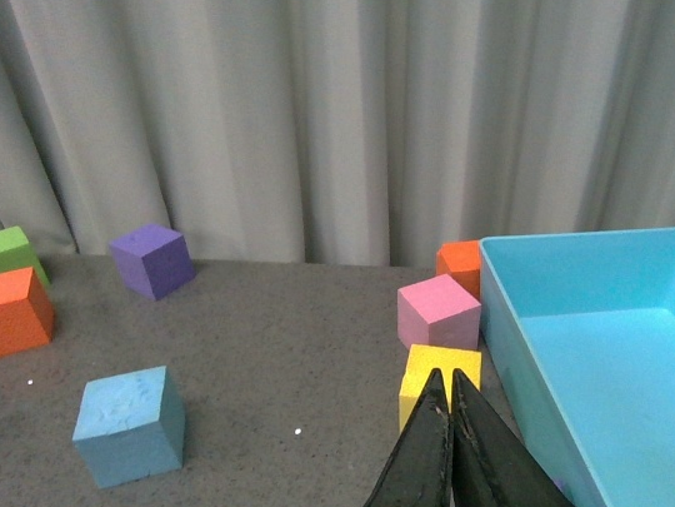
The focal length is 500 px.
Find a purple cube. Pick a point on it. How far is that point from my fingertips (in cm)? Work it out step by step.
Where the fingertips would meet: pixel (432, 382), depth: about 10.0 cm
Purple cube: pixel (151, 257), depth: about 55.2 cm
Ahead = object depth - fingertip depth = 55.2 - 10.0 = 45.2 cm
Right of the fingertips: about -27.7 cm
Down from the fingertips: about -3.7 cm
Total distance = sqrt(ahead^2 + right^2 + down^2) = sqrt(45.2^2 + (-27.7)^2 + (-3.7)^2) = 53.1 cm
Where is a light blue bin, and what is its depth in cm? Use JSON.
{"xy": [640, 344], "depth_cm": 50.1}
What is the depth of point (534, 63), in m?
0.571
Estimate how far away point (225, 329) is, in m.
0.530
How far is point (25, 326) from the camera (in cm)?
49.3
